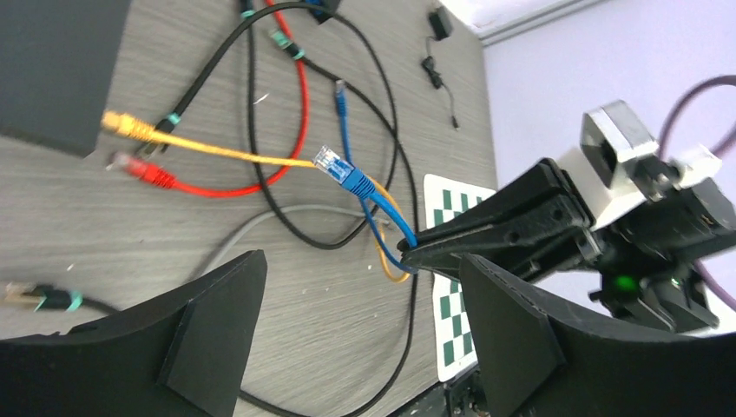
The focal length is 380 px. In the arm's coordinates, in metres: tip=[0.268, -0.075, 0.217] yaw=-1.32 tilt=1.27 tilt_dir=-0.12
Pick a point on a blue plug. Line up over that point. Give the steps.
Blue plug: at (337, 168)
Where the gripper would land: (147, 273)
Error right in the picture ~ 0.025 m
Error up in the picture ~ 0.052 m
Picture right, in the arm's axes = (cos(yaw), sin(yaw)) = (cos(-1.32), sin(-1.32)) = (0.248, -0.969)
Picture up, in the arm's axes = (-sin(yaw), cos(yaw)) = (0.969, 0.248)
Move = error right * picture right + error up * picture up = 0.025 * (0.248, -0.969) + 0.052 * (0.969, 0.248) = (0.057, -0.011) m
Goal = tip + move = (0.268, -0.075) + (0.057, -0.011) = (0.325, -0.086) m
Length of the move = sqrt(0.057**2 + (-0.011)**2) = 0.058 m
Lined up before moving (within 0.02 m)? 0.058 >= 0.02, so no
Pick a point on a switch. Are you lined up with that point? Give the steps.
Switch: at (53, 70)
Where the gripper would land: (147, 273)
Error right in the picture ~ -0.080 m
Error up in the picture ~ 0.119 m
Picture right, in the arm's axes = (cos(yaw), sin(yaw)) = (cos(-1.32), sin(-1.32)) = (0.248, -0.969)
Picture up, in the arm's axes = (-sin(yaw), cos(yaw)) = (0.969, 0.248)
Move = error right * picture right + error up * picture up = -0.080 * (0.248, -0.969) + 0.119 * (0.969, 0.248) = (0.095, 0.107) m
Goal = tip + move = (0.268, -0.075) + (0.095, 0.107) = (0.363, 0.032) m
Length of the move = sqrt(0.095**2 + 0.107**2) = 0.143 m
Lined up (within 0.02 m)? 0.143 >= 0.02, so no
